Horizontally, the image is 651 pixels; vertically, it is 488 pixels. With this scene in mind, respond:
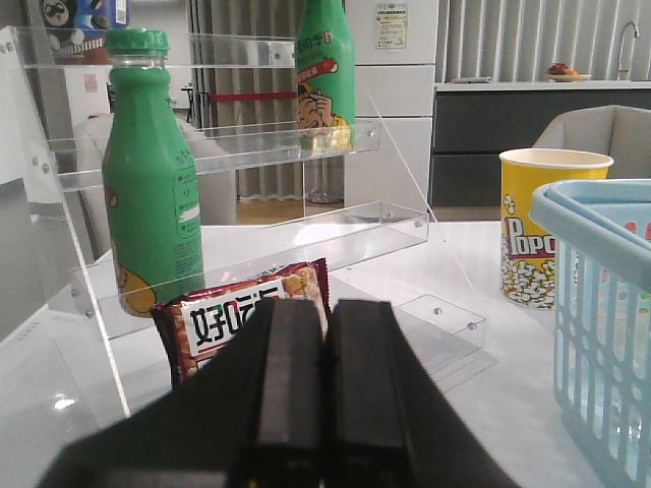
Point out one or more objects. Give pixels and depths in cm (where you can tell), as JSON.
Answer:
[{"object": "green bottle", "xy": [148, 173], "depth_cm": 34.4}, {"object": "pale blue basket", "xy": [600, 306], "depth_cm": 32.8}, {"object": "maroon-edged snack packet", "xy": [212, 317], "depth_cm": 34.8}, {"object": "clear acrylic shelf rack", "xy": [235, 153]}, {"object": "white table", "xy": [488, 356], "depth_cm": 50.4}, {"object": "yellow popcorn cup", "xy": [544, 229]}]

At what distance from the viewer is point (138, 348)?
529mm

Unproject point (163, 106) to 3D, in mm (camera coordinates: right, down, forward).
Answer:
(-113, -80, 349)

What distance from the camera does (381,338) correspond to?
0.307 feet

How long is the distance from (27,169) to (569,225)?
1.358ft

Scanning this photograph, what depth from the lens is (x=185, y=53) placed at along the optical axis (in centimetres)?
48.4

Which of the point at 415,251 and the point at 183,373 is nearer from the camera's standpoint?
the point at 183,373

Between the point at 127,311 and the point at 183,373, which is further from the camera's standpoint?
the point at 127,311

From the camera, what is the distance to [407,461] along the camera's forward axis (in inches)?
2.54

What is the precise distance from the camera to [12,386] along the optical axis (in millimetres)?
463

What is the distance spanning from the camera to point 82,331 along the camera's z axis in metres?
0.557

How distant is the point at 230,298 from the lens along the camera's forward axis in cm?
35.7

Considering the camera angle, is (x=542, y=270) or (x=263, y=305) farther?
(x=542, y=270)

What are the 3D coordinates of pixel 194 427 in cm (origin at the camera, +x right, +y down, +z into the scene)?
(-1.7, 2.7, 6.5)

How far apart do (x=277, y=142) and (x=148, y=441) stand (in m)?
0.434

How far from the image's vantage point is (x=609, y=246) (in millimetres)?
277

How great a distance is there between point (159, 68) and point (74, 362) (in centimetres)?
32.6

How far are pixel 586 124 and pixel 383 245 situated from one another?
1402 millimetres
